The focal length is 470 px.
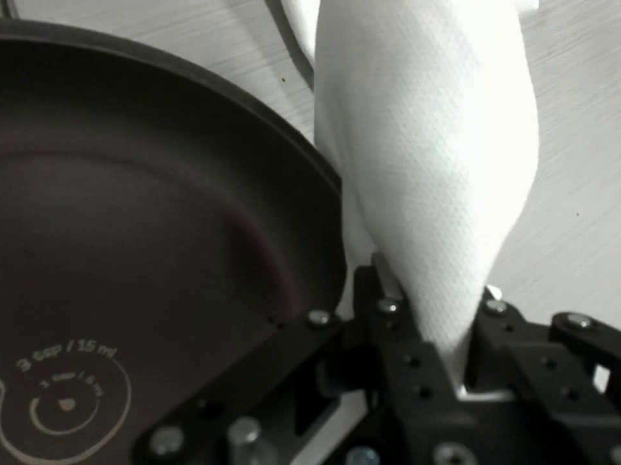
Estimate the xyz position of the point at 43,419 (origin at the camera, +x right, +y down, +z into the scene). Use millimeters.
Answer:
(-124, 87, 225)

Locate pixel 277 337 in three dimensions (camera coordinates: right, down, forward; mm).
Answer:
(-8, 25, 115)

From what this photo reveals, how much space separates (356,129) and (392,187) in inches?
0.80

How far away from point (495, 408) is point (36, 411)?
8.45 inches

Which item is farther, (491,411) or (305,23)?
(305,23)

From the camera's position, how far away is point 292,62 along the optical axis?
26.9 centimetres

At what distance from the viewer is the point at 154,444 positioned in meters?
0.082

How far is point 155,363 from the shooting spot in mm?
247

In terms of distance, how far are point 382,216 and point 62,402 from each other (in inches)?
7.37

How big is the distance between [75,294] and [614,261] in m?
0.453

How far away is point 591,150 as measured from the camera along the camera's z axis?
404 millimetres

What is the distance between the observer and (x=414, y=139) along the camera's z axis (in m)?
0.125

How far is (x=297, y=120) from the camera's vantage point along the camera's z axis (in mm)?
274

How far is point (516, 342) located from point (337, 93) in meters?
0.084

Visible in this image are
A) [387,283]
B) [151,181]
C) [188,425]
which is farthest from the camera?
[151,181]

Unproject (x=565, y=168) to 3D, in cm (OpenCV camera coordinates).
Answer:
(21.3, -5.3, 39.0)

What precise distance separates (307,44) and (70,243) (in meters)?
0.155

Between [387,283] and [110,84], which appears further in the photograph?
[110,84]

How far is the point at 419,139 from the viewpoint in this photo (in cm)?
12.4

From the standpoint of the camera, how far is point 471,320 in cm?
12.4

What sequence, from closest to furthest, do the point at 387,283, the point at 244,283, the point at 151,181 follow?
the point at 387,283 → the point at 151,181 → the point at 244,283

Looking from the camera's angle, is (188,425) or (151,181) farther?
(151,181)

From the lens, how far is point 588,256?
1.383 feet
